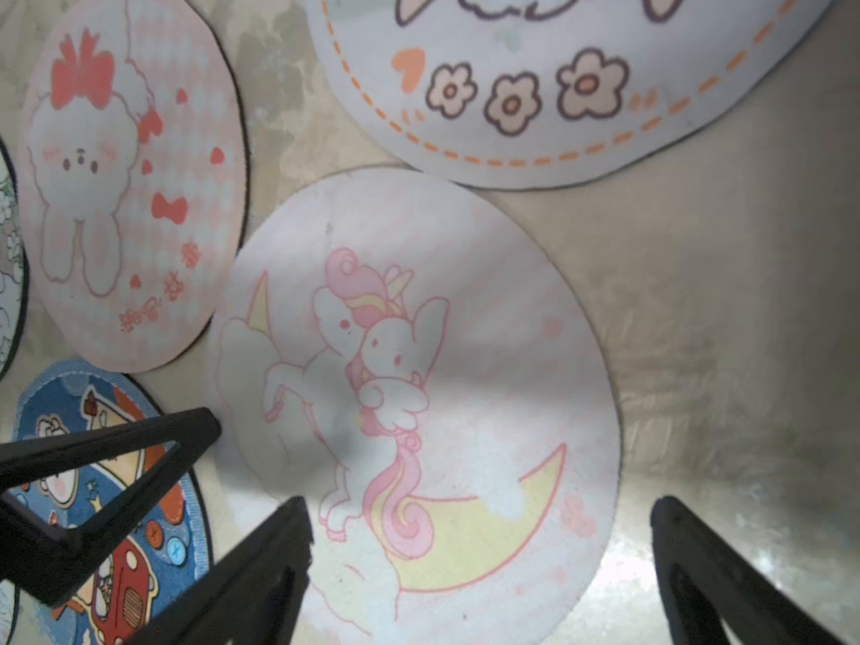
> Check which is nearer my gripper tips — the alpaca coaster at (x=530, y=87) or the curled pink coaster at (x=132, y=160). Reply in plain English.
Among the alpaca coaster at (x=530, y=87) and the curled pink coaster at (x=132, y=160), the end effector's fingertips are closer to the alpaca coaster.
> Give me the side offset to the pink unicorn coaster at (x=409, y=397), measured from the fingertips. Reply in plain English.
Taken left-right from the claw, the pink unicorn coaster at (x=409, y=397) is located 28 mm left.
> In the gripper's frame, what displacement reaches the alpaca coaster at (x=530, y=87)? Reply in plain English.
The TCP reaches the alpaca coaster at (x=530, y=87) after a tool-frame translation of 14 mm right, 95 mm up and 74 mm forward.
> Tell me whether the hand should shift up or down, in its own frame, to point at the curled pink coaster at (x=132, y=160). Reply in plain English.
In the gripper's frame, the vertical direction toward the curled pink coaster at (x=132, y=160) is up.
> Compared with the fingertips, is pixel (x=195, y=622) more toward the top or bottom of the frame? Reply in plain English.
Pixel (x=195, y=622) is nearer the bottom of the frame than the fingertips.
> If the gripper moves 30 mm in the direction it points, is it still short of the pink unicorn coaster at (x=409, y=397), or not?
yep
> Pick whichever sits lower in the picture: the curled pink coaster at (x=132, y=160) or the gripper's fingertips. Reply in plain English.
In the picture, the gripper's fingertips appear lower than the curled pink coaster at (x=132, y=160).
